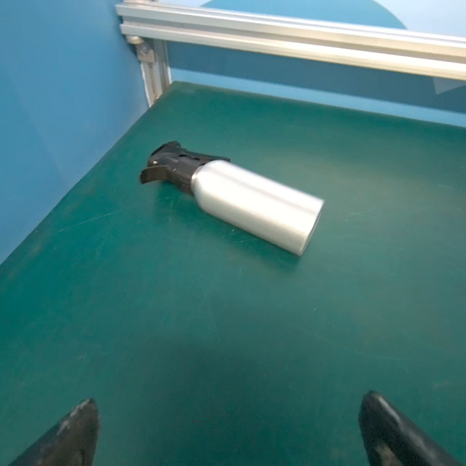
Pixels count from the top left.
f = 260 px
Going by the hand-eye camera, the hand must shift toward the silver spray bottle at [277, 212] up.
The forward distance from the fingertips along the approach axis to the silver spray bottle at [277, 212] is 5.1 in.
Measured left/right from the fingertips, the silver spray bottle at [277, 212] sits 1.6 in to the right.
